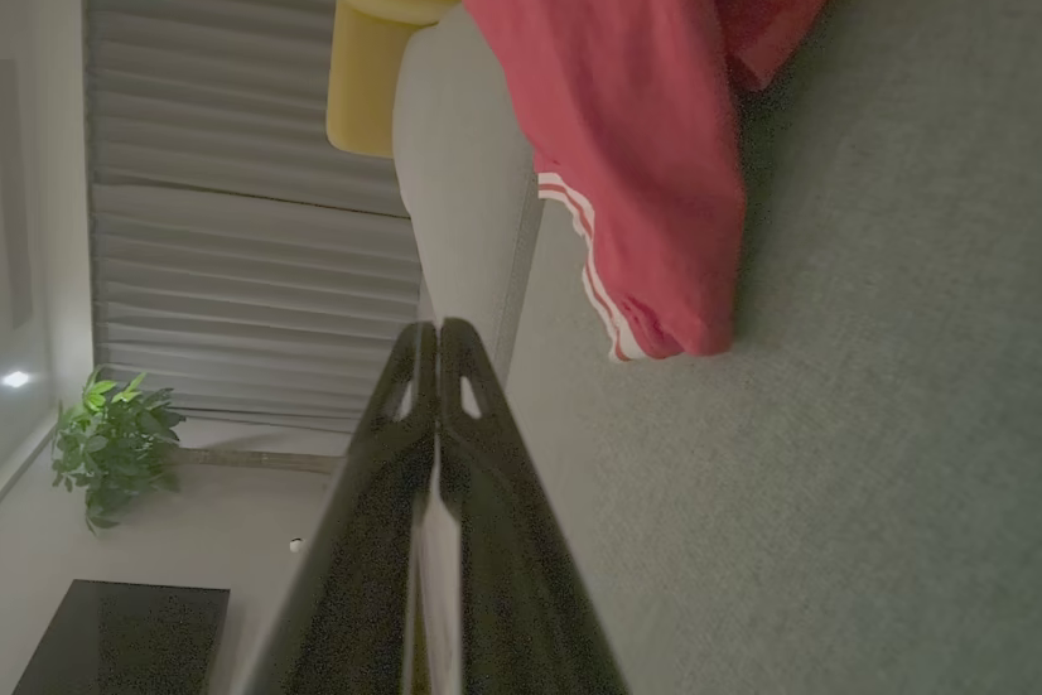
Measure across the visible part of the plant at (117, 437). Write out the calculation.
Physical size ≈ 78.0 cm
Opposite edges: (108, 528), (123, 388)
Size in pixels = √((123 − 108)² + (528 − 388)²) = 141 px
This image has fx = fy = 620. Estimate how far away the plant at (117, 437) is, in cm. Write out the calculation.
Depth = focal length × physical size / size in pixels = 620 × 78.0 / 141 = 343.0 cm
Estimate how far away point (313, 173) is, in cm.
390.4
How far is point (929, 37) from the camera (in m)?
0.14
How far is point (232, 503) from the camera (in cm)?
366.2
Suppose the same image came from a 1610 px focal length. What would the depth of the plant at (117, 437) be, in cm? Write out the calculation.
Depth = focal length × physical size / size in pixels = 1610 × 78.0 / 141 = 890.6 cm
